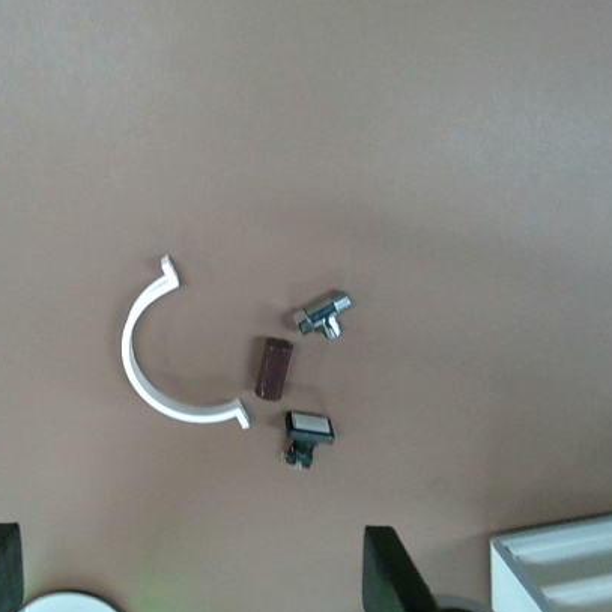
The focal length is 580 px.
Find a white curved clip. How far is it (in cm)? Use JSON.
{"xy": [191, 414], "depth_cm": 62.2}
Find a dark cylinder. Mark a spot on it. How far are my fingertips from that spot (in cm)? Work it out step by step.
Where the fingertips would meet: at (192, 559), depth ~ 16.4 cm
Dark cylinder: at (275, 358), depth ~ 59.6 cm
Forward = object depth - fingertip depth = 59.6 - 16.4 = 43.2 cm
Right of the fingertips ~ 5.8 cm
Down from the fingertips ~ -4.2 cm
Total distance = sqrt(forward**2 + right**2 + down**2) = sqrt(43.2**2 + 5.8**2 + (-4.2)**2) = 43.8 cm
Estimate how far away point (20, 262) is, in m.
0.572
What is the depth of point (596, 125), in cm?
54.8
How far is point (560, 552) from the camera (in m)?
0.694
